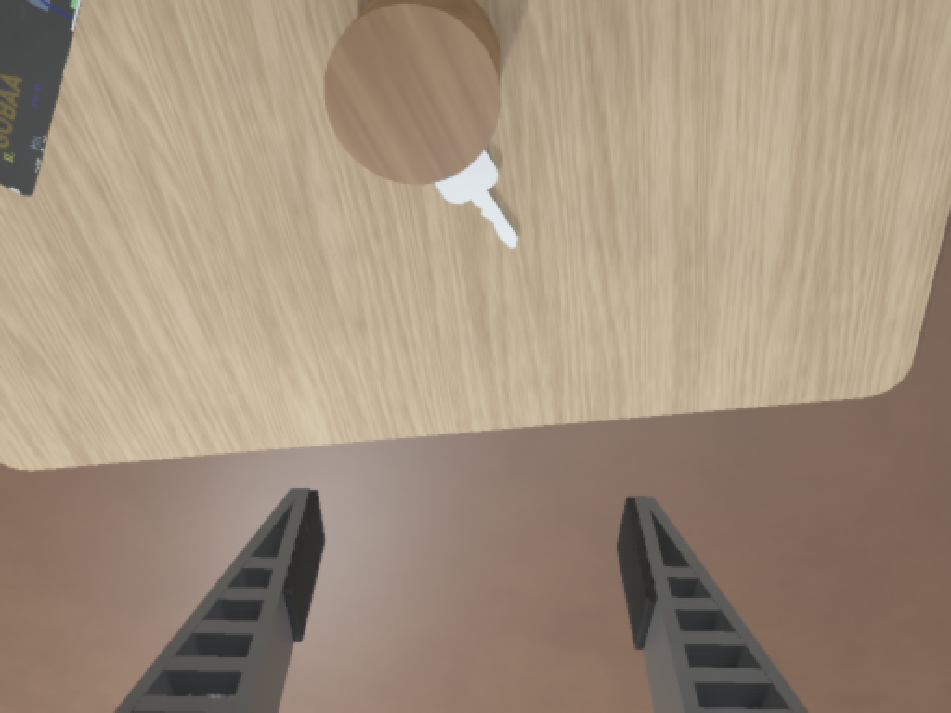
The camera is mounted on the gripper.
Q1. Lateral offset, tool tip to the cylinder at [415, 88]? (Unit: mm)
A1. Probably 18 mm left.

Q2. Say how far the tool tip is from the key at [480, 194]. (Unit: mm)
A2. Looks like 159 mm.

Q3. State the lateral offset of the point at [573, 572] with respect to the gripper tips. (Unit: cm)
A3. Around 5.4 cm right.

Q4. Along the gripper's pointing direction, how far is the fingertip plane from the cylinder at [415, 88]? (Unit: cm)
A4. Roughly 11.7 cm.

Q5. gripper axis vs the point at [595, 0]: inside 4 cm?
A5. no

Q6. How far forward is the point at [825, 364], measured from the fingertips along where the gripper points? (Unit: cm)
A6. Estimated 15.8 cm.

